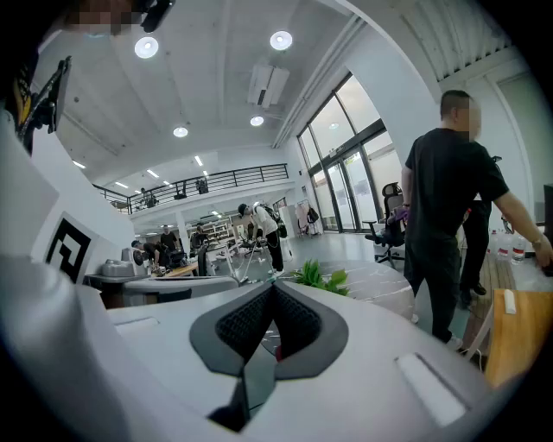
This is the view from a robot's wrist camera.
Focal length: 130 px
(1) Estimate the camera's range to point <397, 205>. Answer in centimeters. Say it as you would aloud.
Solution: one hundred thirty-four centimetres
